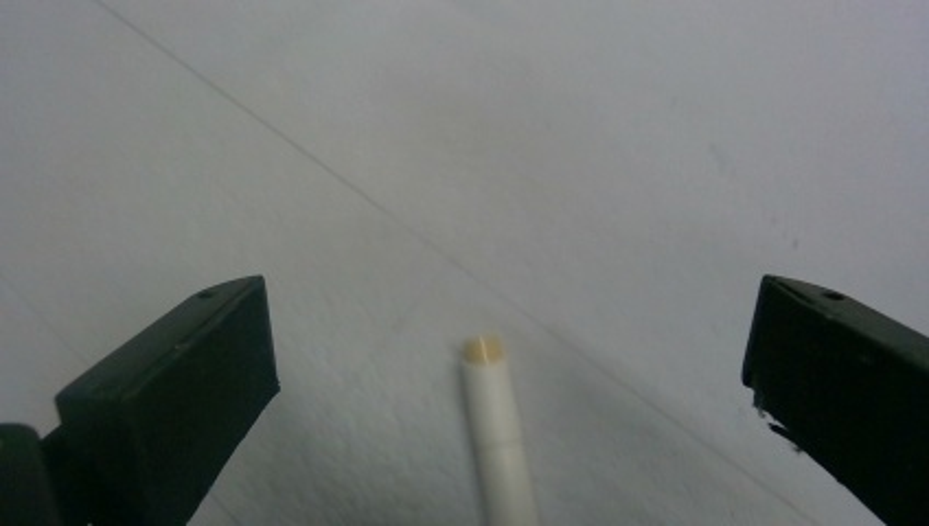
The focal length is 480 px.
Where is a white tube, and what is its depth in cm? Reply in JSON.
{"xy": [494, 432], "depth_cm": 13.2}
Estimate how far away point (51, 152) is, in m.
0.166
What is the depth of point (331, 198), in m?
0.159
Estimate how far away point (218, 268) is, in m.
0.151
